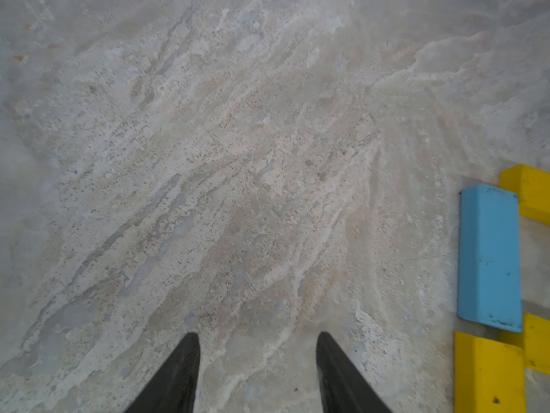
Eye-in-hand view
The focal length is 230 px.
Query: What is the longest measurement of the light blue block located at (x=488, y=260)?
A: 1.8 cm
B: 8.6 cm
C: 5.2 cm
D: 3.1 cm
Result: B
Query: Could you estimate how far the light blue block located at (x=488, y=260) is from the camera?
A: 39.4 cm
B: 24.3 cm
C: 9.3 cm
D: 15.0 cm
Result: D
